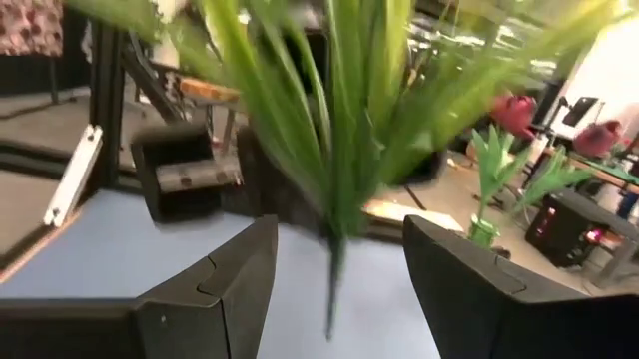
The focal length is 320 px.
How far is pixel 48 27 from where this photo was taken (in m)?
2.78

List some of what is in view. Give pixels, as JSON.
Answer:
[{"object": "stem", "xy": [334, 279]}]

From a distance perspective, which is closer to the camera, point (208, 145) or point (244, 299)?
point (244, 299)

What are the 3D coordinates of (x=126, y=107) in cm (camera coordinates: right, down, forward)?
(-30.0, -10.8, 50.7)

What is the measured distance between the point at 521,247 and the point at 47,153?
3370mm

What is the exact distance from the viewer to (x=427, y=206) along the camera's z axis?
313.6cm

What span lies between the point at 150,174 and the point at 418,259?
5.74 inches

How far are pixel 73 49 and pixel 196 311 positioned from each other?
13.028 feet

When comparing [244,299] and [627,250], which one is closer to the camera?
[244,299]

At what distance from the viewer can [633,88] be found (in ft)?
12.34

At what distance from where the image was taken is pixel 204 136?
182 millimetres

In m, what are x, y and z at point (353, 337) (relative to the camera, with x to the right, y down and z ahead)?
(0.045, 0.199, 0.397)

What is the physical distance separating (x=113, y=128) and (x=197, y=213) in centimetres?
40.3

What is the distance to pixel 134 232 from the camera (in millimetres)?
458

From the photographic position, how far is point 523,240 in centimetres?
306.0

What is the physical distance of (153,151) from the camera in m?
0.17

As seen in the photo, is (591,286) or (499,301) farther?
(591,286)

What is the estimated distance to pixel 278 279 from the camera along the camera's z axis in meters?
0.46
